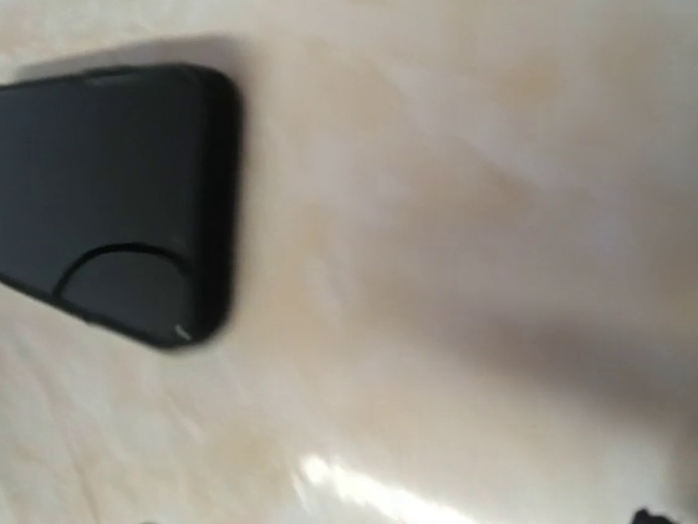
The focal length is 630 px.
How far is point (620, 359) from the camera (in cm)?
10.6
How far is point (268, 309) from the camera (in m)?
0.153
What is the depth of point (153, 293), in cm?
16.1
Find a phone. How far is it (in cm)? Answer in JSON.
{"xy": [120, 156], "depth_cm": 16.9}
